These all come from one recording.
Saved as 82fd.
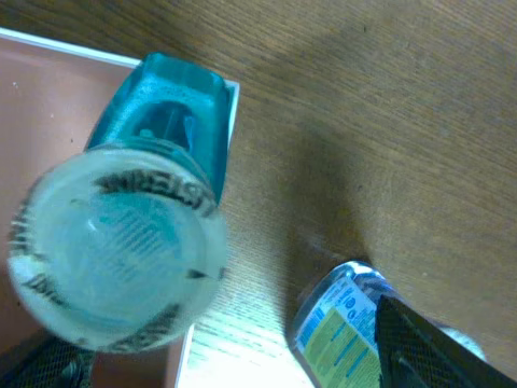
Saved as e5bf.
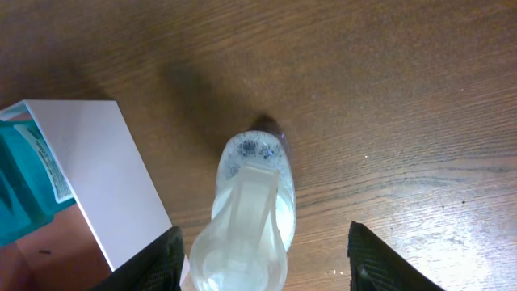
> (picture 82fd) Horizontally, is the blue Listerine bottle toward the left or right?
left
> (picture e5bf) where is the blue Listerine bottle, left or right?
left
